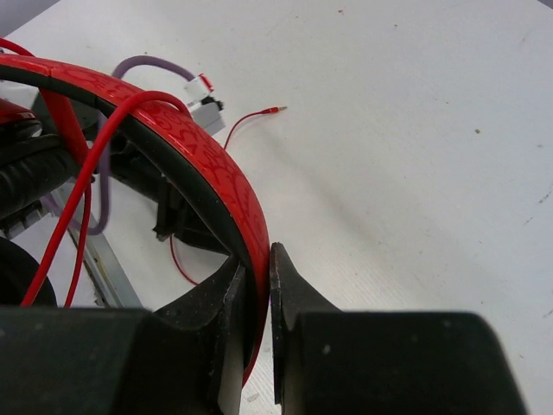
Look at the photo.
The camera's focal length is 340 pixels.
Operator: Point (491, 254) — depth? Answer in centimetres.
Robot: ~38.6 cm
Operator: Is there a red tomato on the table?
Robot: No, there isn't.
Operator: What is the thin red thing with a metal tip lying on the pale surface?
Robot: It looks like a red cable ending in a plug with a metal tip.
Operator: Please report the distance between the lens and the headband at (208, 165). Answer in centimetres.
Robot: ~10.3 cm
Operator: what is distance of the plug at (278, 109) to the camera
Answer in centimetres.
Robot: ~49.5 cm
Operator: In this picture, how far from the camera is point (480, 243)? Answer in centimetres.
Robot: ~39.2 cm
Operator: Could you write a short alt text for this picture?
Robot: Black gripper fingers at a curved, glossy red and black band, with red and purple cables on a pale, speckled surface.
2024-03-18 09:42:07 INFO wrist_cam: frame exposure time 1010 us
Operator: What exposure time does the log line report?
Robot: 1010 us
